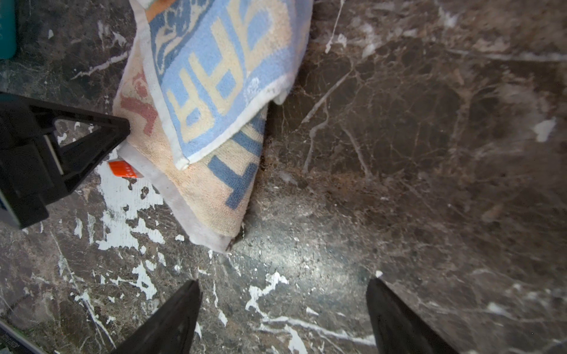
The image puts the small orange tag at 122,170 at a depth of 7.6 in.
Seen from the camera, the point at 208,244 lies at a depth of 6.4 in.
The depth of the point at 216,68 is 5.2 in.
In camera coordinates, the point at 189,243 has a depth of 7.5 in.
Depth-wise, the point at 100,137 exceeds the point at 492,15 by 2.8 in.
Seen from the camera, the point at 128,153 lies at a depth of 7.5 in.
In this image, the depth of the point at 362,110 is roughly 5.3 in.
